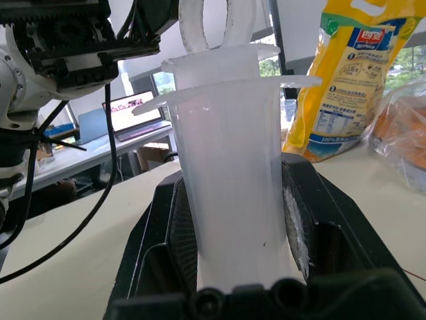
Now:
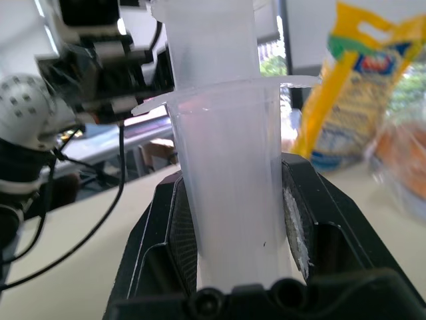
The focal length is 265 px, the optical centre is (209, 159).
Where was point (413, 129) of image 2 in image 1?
[414, 103]
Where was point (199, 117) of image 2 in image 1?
moved
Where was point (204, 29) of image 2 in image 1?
out of view
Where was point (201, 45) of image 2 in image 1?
moved
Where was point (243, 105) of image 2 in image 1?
moved
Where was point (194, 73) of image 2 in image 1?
moved
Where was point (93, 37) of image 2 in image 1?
out of view
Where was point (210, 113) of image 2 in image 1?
moved
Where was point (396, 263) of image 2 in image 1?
on the gripper
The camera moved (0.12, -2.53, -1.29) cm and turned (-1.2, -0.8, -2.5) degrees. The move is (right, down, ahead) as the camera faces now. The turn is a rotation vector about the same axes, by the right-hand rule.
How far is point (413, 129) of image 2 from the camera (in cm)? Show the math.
Match in image 1: (414, 103)
Lens distortion: small
With the camera's turn undone = (414, 103) rotated by (1.2, 0.8, 2.5) degrees = (423, 106)
Parallax in y = 106 - 129 = -23 px
Pixels from centre = 106 - 159 = -53 px
Depth = (focal length * move down - pixels from centre * move ahead) / parallax = (265 * (-2.53) - (-53) * (-1.29)) / (-23) = (-670.45 - 68.37) / (-23) = -738.82 / (-23) = 32.1 cm
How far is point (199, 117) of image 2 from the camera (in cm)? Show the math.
Match in image 1: it moved, so can't triangulate
Depth: about 7.5 cm
